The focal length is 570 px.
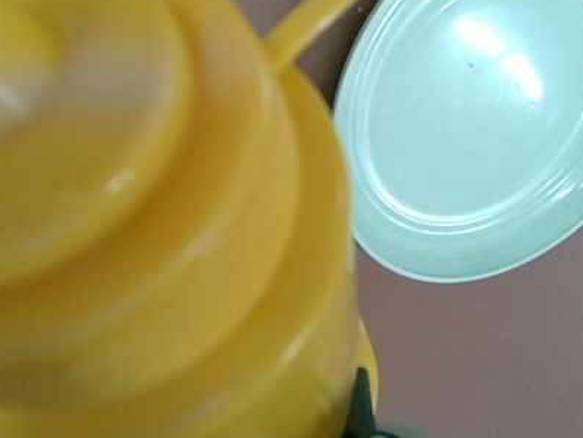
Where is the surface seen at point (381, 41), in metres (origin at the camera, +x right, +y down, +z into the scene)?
(0.038, -0.076, 0.238)

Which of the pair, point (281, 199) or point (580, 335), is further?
point (580, 335)

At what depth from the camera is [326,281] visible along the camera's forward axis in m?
0.08

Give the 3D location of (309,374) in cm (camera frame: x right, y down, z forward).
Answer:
(0.3, 2.4, 8.9)

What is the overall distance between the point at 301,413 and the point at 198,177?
0.170 feet

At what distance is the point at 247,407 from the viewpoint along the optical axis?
7.4cm

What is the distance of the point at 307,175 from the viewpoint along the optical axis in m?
0.08

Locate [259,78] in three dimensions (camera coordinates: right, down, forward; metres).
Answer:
(-0.004, -0.018, 0.071)

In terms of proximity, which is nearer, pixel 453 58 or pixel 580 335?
pixel 453 58

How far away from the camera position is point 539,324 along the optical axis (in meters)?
0.42

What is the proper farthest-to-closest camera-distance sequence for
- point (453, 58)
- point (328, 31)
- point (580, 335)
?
point (580, 335) → point (453, 58) → point (328, 31)

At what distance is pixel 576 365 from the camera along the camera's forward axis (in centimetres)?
46.8

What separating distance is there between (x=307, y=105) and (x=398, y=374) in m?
0.33

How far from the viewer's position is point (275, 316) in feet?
0.24

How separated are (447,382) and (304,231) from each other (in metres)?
0.38

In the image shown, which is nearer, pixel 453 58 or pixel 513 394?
pixel 453 58

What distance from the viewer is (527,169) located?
12.55 inches

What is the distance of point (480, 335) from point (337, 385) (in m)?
0.32

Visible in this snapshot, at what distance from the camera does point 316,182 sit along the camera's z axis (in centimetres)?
8.1

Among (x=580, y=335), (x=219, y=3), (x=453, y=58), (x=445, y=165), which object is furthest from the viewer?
(x=580, y=335)

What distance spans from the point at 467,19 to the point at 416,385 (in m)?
0.26

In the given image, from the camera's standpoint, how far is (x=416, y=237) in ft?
1.01
